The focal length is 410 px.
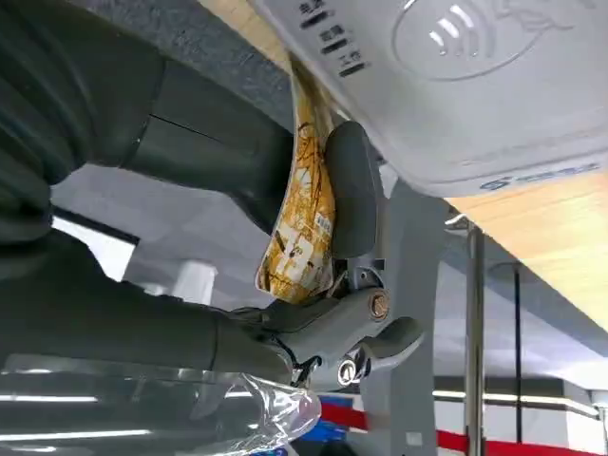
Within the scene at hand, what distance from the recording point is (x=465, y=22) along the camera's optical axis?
0.316ft

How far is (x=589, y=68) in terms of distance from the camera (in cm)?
10.0

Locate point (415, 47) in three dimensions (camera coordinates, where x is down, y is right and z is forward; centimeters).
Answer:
(-4.7, 2.9, 10.5)

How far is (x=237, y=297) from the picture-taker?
11.108 ft

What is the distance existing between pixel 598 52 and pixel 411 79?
0.047m

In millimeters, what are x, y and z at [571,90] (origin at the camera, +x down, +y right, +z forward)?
(-38, 73, 106)

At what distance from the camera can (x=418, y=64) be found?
109 millimetres

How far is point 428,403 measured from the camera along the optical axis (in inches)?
44.06

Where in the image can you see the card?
(300,204)

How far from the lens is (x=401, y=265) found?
1.208m

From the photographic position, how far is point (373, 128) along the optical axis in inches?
5.19

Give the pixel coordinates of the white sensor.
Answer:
(504,85)

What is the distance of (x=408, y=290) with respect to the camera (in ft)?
3.930
